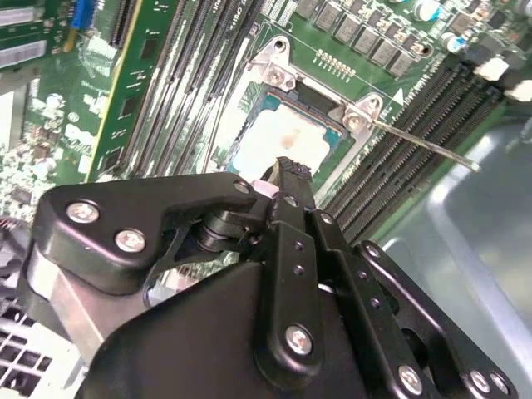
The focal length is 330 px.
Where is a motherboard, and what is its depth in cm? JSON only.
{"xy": [145, 87], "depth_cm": 16.3}
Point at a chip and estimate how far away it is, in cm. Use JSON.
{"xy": [346, 31], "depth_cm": 14.6}
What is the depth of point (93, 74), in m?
0.168
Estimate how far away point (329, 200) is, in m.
0.204
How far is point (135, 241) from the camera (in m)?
0.069
